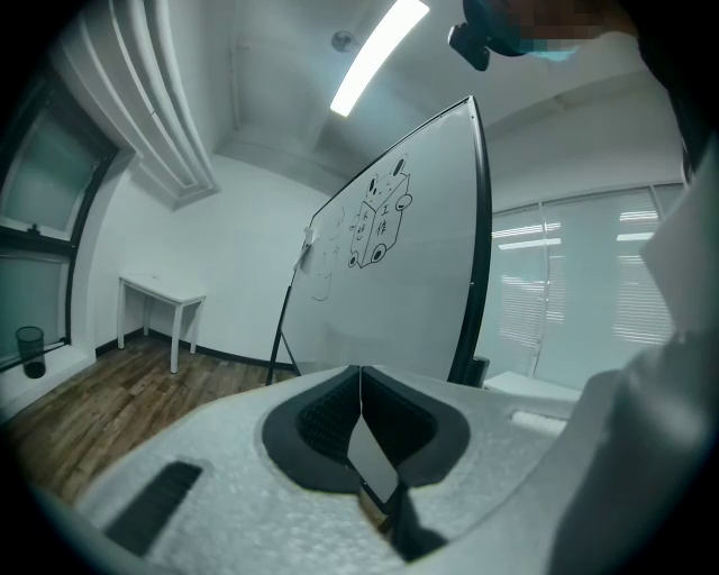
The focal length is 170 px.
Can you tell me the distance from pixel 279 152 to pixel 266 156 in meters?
0.210

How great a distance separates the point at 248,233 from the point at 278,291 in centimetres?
86.0

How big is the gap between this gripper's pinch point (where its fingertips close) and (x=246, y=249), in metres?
2.370

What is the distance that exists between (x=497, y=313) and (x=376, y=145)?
3033mm

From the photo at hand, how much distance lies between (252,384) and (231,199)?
2.296 meters

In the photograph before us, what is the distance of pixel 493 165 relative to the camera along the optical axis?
1.805 meters

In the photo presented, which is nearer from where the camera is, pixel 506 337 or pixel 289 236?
pixel 506 337

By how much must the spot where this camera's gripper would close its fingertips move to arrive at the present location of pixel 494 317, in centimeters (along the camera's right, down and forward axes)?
(142.6, 28.8, 139.9)

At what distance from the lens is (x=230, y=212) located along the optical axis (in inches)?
70.67

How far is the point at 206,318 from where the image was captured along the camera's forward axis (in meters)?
1.683

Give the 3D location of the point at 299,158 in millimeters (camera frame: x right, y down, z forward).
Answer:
(-965, -2027, 2266)

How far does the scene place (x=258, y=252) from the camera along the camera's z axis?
78.29 inches

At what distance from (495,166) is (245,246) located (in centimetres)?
367.0

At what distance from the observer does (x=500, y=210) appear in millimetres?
1678

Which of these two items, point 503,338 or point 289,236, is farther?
point 289,236

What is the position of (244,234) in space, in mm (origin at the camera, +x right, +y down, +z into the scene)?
(-1483, -658, 1891)

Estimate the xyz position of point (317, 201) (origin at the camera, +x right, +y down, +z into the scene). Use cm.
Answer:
(-62.9, -124.5, 233.3)

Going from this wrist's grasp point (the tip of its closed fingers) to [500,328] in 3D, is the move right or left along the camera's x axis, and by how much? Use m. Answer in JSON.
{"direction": "right", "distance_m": 1.464}

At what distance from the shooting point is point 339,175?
100.40 inches

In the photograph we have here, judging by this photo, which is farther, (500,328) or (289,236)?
(289,236)

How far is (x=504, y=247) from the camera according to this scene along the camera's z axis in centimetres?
157.4

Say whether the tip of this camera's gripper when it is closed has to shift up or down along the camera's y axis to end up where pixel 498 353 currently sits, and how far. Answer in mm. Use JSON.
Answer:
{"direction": "down", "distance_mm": 654}

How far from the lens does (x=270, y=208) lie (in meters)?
2.028

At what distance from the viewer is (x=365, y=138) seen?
226.5 centimetres

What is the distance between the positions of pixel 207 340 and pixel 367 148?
12.466 ft
